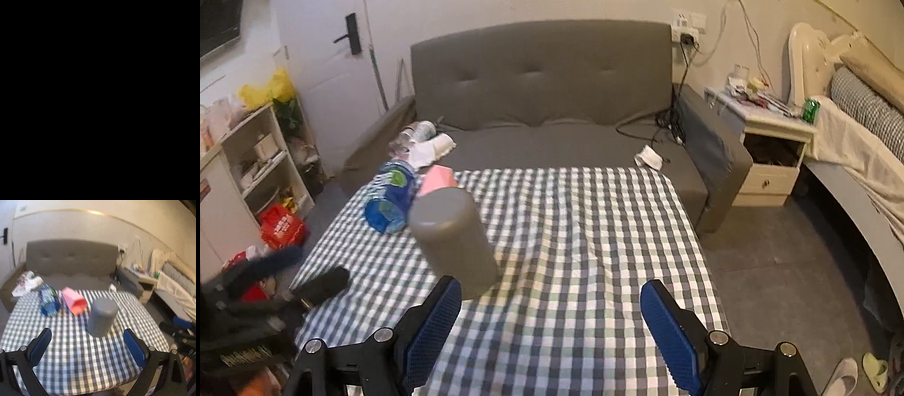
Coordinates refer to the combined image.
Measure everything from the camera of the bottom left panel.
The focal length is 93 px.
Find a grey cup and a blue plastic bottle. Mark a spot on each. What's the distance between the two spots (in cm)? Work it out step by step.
Grey cup: at (101, 317), depth ~ 20.9 cm
Blue plastic bottle: at (49, 301), depth ~ 25.9 cm
Difference in the image plane ~ 14.9 cm
Depth difference = 25.9 - 20.9 = 5.0 cm
Total distance = sqrt(difference in the image plane**2 + depth difference**2) = sqrt(14.9**2 + 5.0**2) = 15.7 cm
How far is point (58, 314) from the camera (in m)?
0.308
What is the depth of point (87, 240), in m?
0.935
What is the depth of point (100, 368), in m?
0.184
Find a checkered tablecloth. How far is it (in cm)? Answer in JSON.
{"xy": [75, 358], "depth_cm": 20.0}
